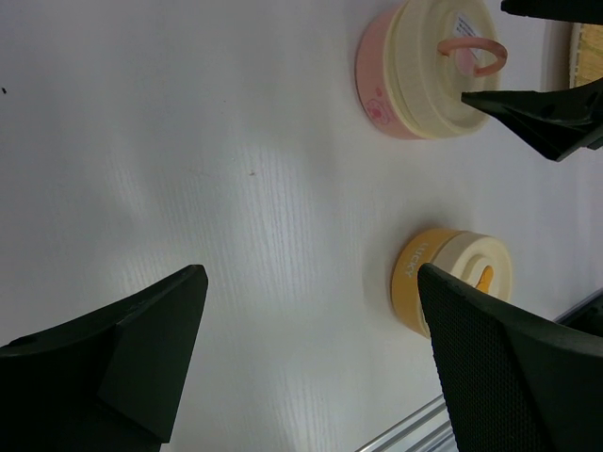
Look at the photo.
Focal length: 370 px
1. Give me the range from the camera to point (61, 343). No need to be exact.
approximately 73 mm
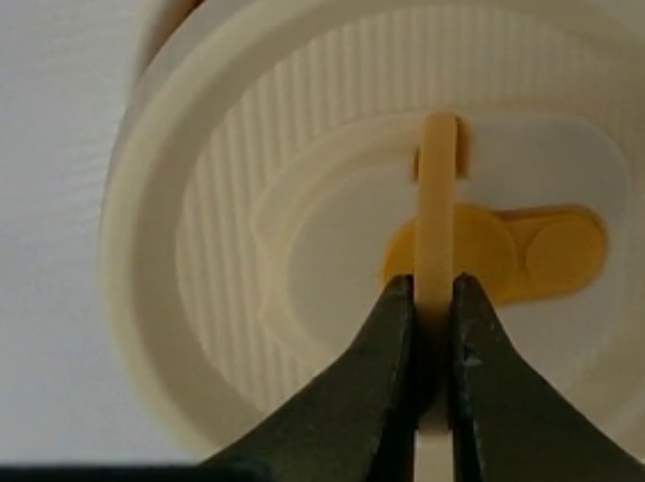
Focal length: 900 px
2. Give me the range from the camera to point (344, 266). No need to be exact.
approximately 157 mm
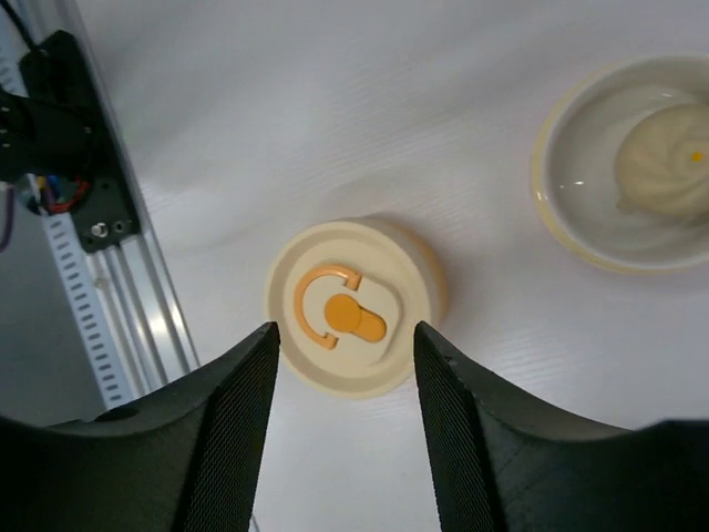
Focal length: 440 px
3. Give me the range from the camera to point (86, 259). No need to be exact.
approximately 428 mm
